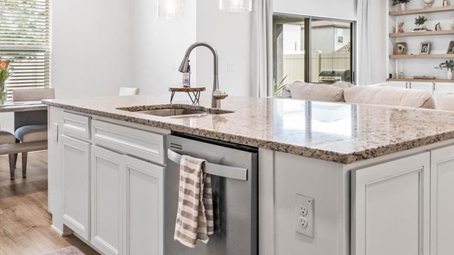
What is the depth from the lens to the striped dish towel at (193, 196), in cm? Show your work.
Edge pixels: (199, 158), (192, 247)
True span across the line of sight: about 34.7 cm
Span in pixels = sqrt((199 - 192)^2 + (247 - 158)^2) = 89 px
Focal length: about 480 px
Distance = focal length * true span / span in pixels = 480 * 34.7 / 89 = 187.1 cm
